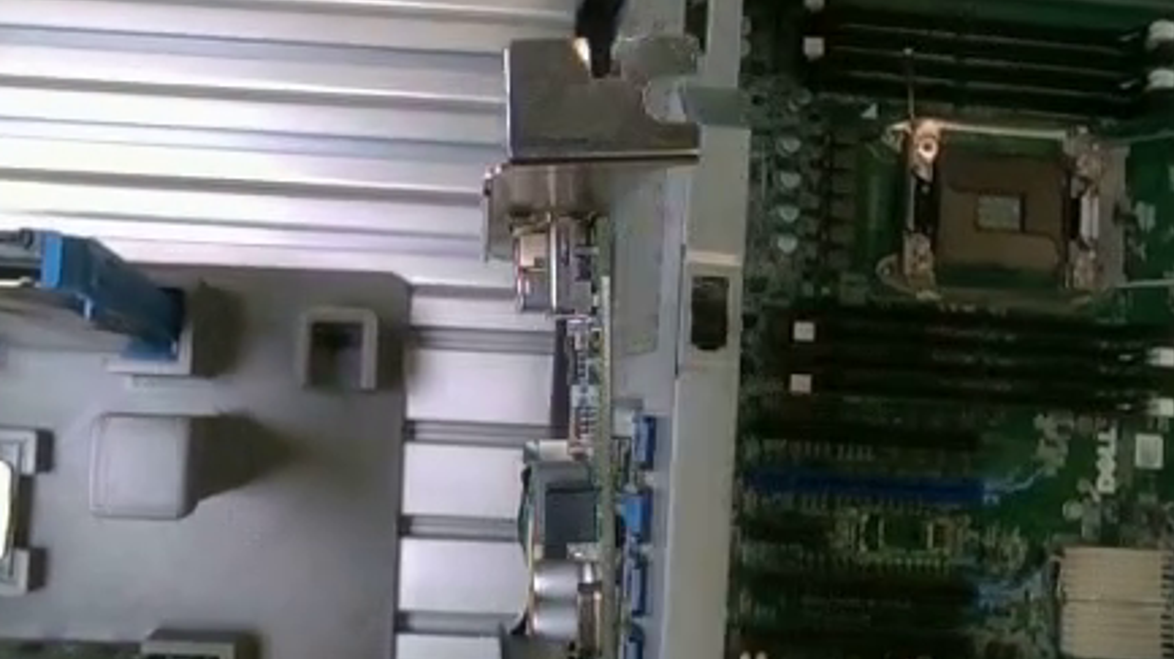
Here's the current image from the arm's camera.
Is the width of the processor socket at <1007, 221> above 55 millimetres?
yes
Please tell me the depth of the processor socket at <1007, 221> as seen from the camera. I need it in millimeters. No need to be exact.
Approximately 438 millimetres.
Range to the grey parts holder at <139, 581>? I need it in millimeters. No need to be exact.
Close to 431 millimetres.
